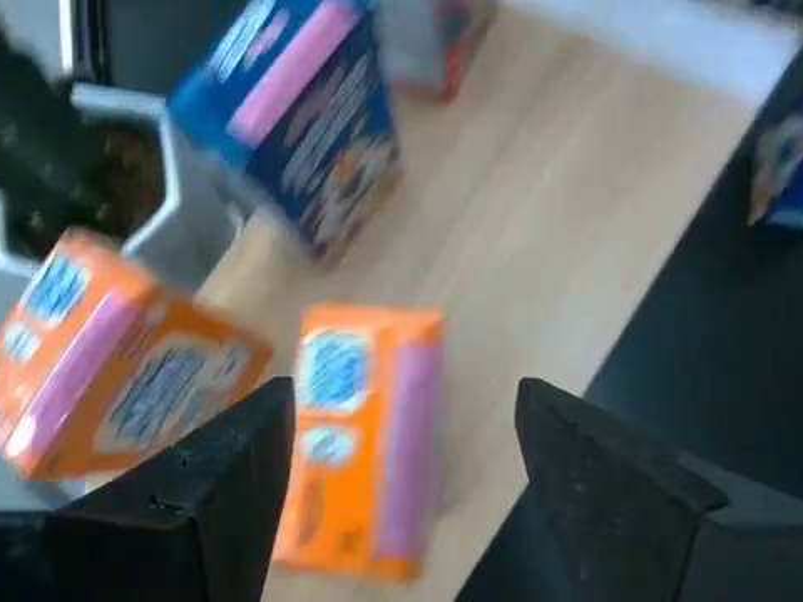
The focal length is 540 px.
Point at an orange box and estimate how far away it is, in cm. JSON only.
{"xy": [112, 365], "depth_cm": 17.2}
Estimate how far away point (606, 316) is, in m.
0.256
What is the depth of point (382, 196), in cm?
28.3
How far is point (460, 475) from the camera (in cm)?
25.0
